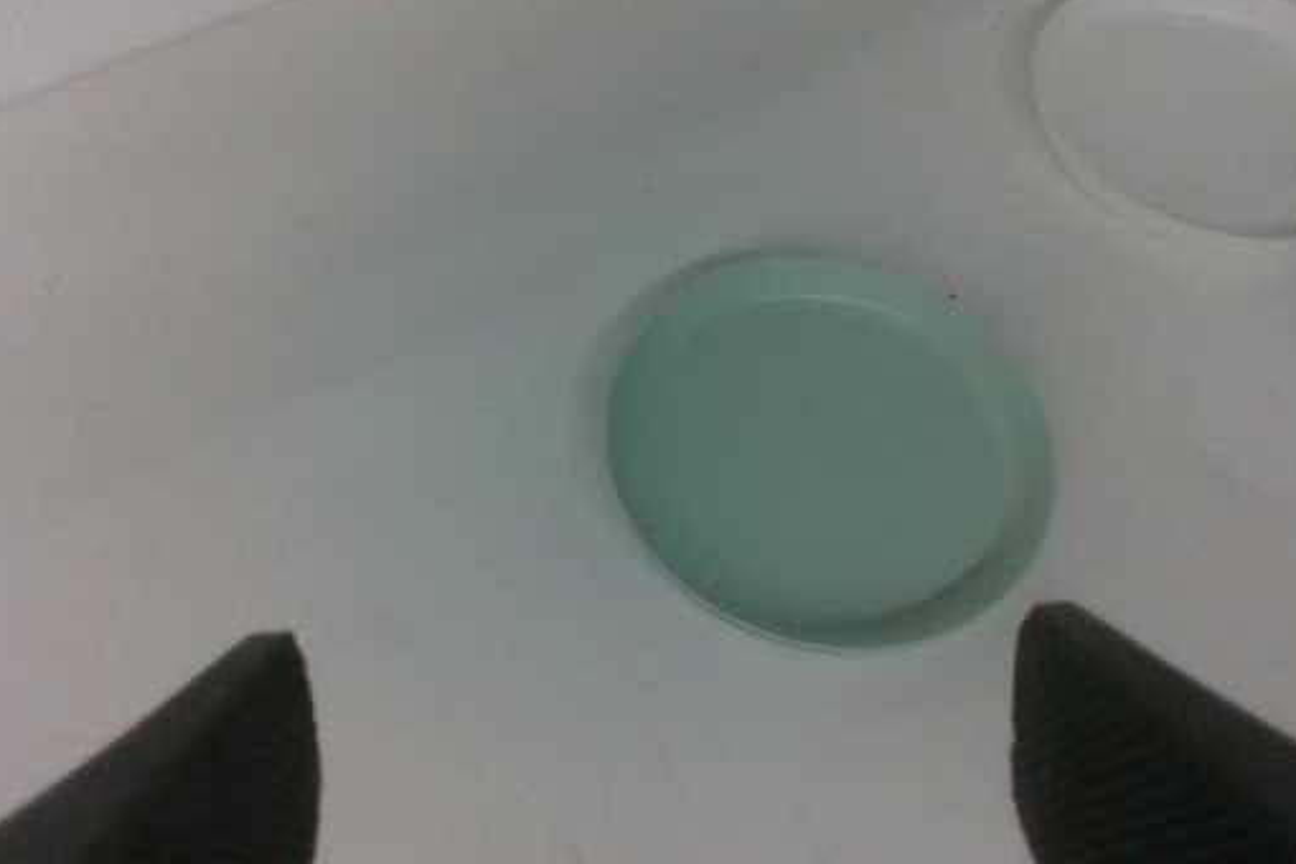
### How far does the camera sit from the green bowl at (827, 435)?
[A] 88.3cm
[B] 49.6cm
B

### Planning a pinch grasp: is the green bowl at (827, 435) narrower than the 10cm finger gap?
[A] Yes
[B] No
B

